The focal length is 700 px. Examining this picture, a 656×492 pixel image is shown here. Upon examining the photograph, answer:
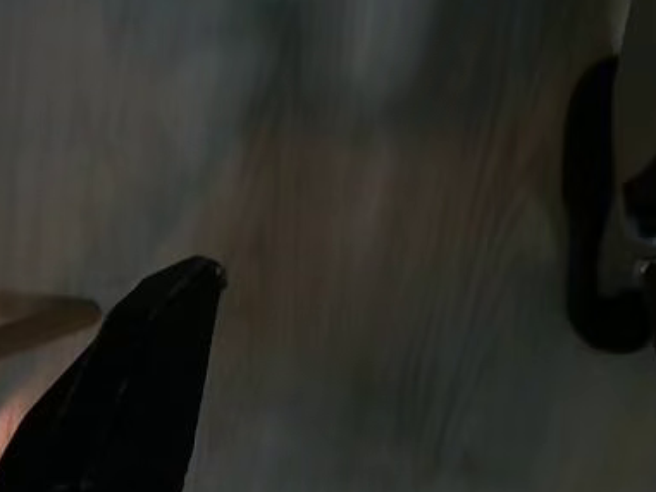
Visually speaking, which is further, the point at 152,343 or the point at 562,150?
the point at 562,150

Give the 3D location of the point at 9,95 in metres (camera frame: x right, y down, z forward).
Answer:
(-0.232, -0.111, 0.526)

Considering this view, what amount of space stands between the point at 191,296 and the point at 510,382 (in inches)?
17.03

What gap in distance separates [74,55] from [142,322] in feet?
1.561

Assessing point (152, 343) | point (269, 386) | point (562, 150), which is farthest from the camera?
point (269, 386)

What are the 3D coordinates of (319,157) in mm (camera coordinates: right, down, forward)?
(-6, -62, 489)

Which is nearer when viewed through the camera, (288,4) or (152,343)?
(152,343)

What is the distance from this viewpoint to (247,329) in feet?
1.714

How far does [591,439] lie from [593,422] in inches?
0.51

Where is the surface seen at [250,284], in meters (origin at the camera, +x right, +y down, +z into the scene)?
(-0.055, 0.027, 0.516)

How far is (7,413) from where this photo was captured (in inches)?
23.33

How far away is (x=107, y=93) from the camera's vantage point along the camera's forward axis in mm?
511

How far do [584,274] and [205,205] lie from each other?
0.271 m

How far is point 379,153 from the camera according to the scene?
1.579 feet

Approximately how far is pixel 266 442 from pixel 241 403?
0.115ft

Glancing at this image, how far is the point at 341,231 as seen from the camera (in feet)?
1.628

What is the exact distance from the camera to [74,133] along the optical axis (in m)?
0.522

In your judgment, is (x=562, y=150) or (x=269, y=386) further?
(x=269, y=386)

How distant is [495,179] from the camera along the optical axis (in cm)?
47.0

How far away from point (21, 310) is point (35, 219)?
0.074 m

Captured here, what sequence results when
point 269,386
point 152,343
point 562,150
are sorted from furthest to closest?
point 269,386 > point 562,150 > point 152,343

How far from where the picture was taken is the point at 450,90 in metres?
0.464

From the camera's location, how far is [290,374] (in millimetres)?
523
